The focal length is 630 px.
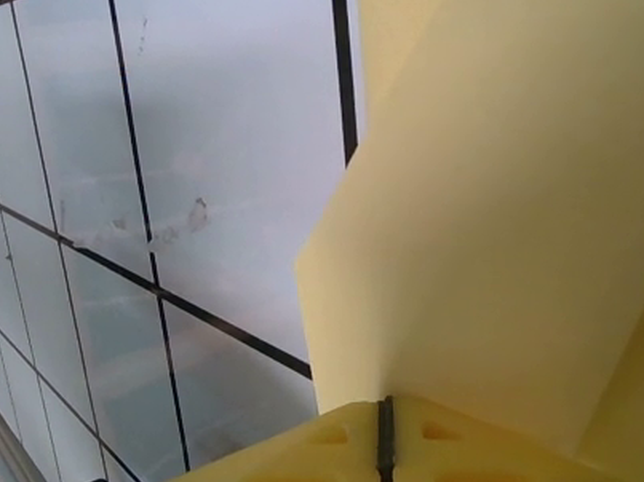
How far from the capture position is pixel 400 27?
0.090 metres

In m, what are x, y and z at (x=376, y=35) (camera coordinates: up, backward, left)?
(0.032, -0.097, -0.009)

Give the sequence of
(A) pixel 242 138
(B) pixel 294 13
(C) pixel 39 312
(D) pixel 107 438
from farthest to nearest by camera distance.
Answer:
1. (C) pixel 39 312
2. (D) pixel 107 438
3. (A) pixel 242 138
4. (B) pixel 294 13

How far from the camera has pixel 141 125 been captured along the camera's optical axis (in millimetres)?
186

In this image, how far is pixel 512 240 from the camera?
7.8 centimetres

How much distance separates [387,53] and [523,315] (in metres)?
0.043

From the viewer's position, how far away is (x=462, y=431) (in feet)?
0.256

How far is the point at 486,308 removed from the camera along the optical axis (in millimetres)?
83

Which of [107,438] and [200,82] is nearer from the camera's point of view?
[200,82]

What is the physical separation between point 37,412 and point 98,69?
29.4 centimetres

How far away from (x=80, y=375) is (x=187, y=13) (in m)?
0.217

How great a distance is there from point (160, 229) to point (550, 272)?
0.139m

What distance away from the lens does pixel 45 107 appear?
0.828 ft

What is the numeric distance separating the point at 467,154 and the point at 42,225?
0.264 m

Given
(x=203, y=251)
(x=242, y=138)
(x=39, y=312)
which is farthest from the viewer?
(x=39, y=312)

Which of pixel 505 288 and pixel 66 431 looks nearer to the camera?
pixel 505 288

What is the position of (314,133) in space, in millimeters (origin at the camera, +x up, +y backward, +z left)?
(21, -123, 1)

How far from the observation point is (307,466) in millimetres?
72

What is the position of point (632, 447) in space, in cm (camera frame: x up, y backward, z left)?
(-2.8, -8.3, -4.2)

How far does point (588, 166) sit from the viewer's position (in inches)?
2.77

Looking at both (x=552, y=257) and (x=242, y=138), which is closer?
(x=552, y=257)

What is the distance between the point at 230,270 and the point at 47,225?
0.534 ft

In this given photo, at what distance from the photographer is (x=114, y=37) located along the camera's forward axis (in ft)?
0.609
